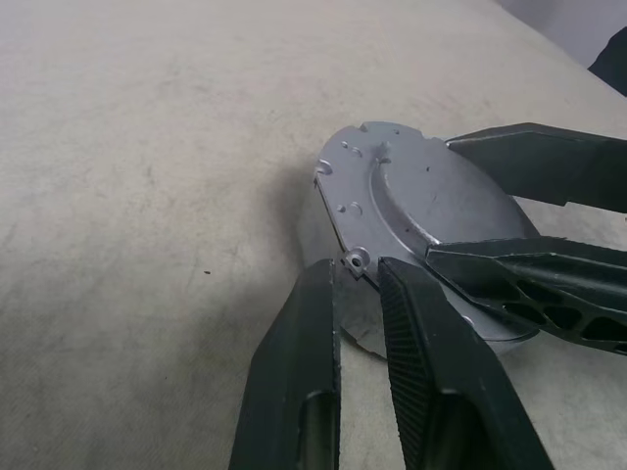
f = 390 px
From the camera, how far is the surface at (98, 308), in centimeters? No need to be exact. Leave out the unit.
12
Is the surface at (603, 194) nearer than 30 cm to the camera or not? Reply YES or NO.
YES
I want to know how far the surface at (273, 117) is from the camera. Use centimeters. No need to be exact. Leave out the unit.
21
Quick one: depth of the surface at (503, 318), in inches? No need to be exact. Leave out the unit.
4
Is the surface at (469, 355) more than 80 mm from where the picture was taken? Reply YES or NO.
NO
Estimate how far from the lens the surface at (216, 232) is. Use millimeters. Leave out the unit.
147
